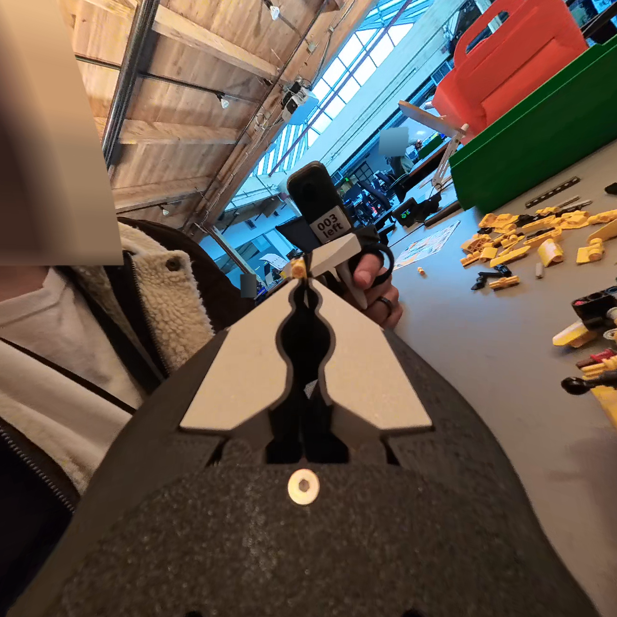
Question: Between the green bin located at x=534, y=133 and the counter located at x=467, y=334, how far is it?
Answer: 34.4 centimetres

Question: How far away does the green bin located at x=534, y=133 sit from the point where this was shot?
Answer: 36.8 centimetres

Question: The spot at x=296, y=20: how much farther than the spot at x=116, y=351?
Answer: 338.6 centimetres

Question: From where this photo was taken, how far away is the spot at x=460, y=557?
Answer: 4.1 centimetres

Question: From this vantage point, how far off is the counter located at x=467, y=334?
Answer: 24.4 centimetres

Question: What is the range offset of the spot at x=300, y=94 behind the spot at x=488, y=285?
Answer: 373.4 centimetres

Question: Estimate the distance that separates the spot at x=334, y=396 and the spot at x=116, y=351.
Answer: 24.7 centimetres

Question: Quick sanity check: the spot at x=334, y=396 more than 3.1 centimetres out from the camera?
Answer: yes

